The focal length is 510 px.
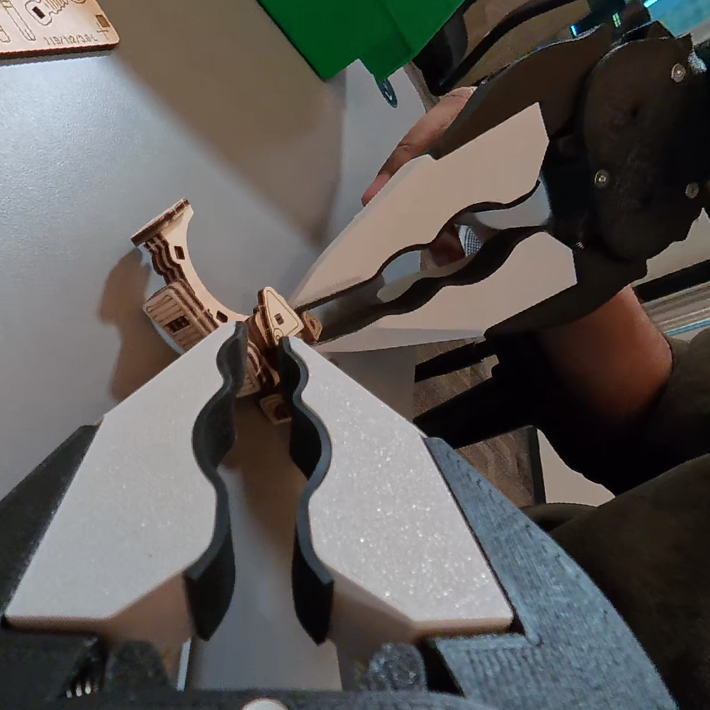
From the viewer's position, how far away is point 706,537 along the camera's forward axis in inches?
11.14

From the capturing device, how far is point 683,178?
8.23 inches

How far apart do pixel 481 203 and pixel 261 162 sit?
10.5cm

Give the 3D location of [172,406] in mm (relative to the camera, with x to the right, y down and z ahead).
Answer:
(-37, 11, 97)

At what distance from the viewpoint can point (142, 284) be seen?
0.150 metres

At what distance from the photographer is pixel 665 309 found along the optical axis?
285.7 centimetres

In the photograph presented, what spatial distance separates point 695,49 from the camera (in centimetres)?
21.0

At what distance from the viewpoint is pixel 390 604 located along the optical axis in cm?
6.6

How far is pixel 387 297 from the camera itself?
0.722 feet

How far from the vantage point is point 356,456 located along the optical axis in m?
0.090

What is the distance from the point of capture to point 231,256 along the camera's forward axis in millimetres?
192

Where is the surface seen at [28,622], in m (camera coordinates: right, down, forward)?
(-0.041, 0.034, 0.056)

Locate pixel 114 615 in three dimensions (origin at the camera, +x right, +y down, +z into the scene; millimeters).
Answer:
(-31, 33, 58)

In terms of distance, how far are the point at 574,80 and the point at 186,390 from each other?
0.163m
